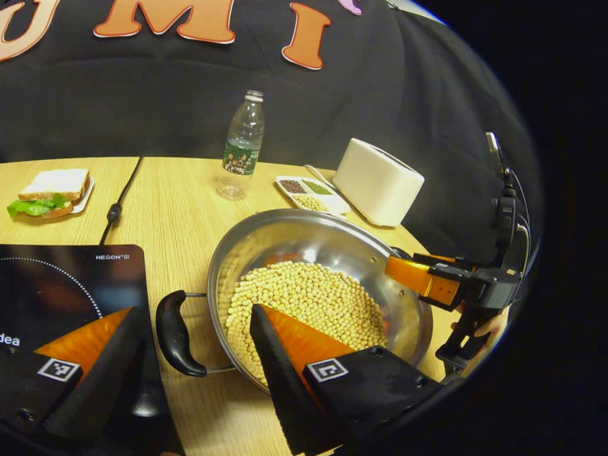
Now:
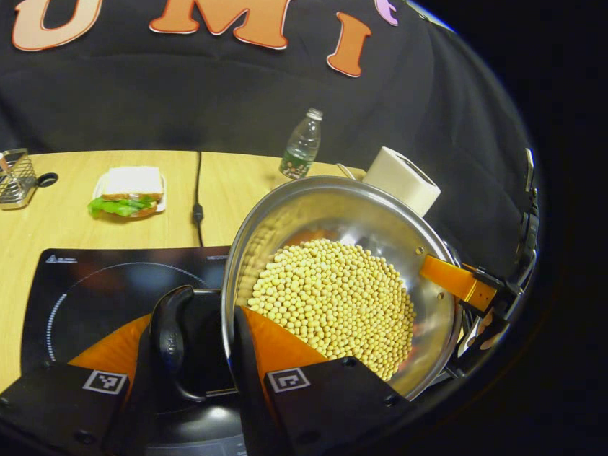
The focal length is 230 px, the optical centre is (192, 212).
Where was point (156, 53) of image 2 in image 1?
[100, 57]
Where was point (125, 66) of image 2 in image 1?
[70, 71]
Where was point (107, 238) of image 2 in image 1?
[19, 239]
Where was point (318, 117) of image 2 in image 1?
[258, 99]
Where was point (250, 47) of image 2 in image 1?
[195, 44]
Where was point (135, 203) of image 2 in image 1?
[47, 203]
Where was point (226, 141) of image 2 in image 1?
[173, 144]
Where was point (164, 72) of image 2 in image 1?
[107, 76]
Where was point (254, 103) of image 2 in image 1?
[202, 103]
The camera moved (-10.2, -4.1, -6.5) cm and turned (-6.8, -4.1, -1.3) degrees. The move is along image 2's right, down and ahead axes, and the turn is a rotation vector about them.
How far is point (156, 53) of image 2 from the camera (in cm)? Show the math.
Same point in image 1: (100, 57)
Lens distortion: too large to triangulate
Depth ≈ 44.7 cm
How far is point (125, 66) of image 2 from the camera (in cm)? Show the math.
Same point in image 1: (70, 71)
Lens distortion: too large to triangulate
Depth ≈ 46.5 cm
